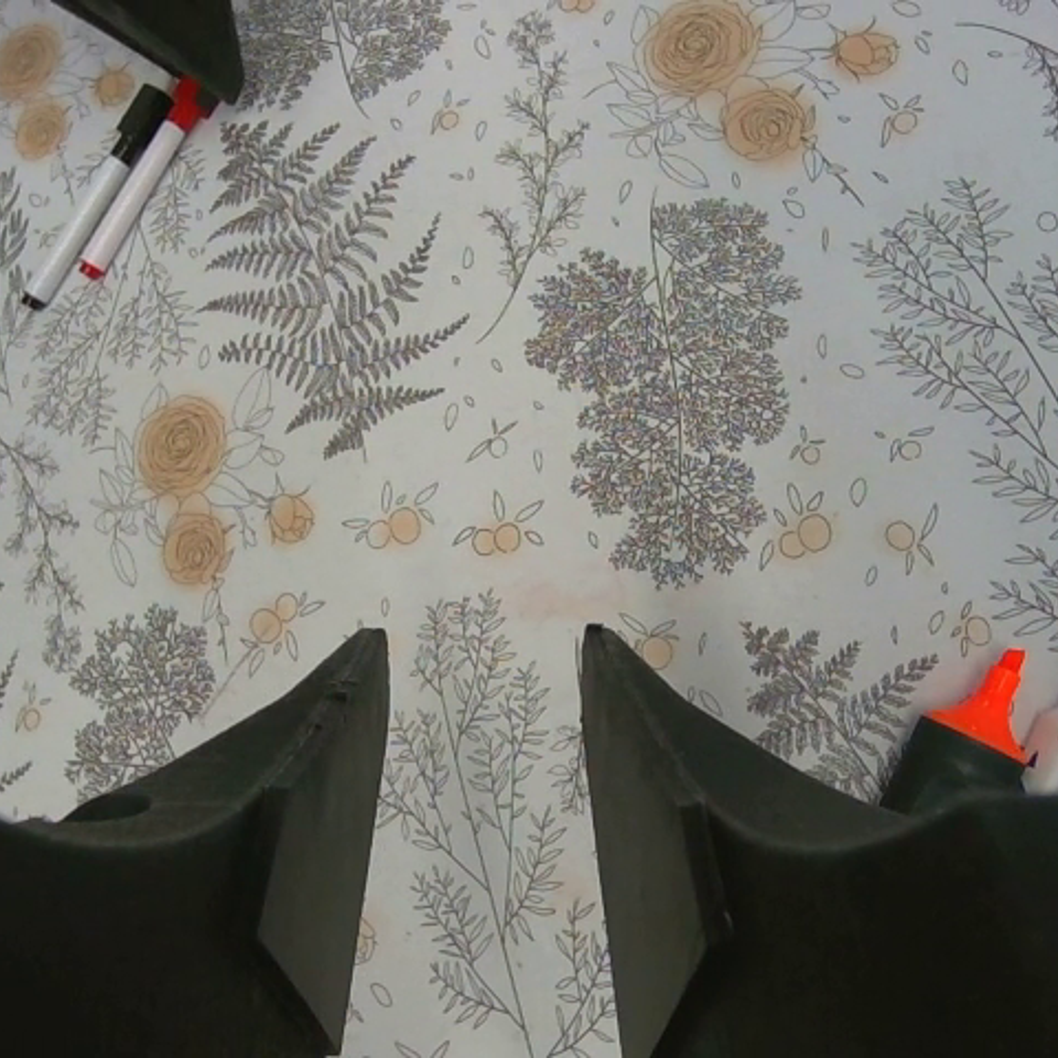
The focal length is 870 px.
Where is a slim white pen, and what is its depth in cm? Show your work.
Position in the image: (150, 104)
Edge pixels: (30, 307), (160, 90)
Size in pixels = √((160 − 30)² + (307 − 90)²) = 253 px
True size ≈ 10.4 cm
Depth = focal length × true size / size in pixels = 870 × 10.4 / 253 = 35.8 cm
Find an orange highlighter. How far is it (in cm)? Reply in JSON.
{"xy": [959, 750], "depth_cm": 22.4}
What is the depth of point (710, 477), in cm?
27.2
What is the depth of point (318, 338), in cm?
32.0
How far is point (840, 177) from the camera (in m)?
0.28
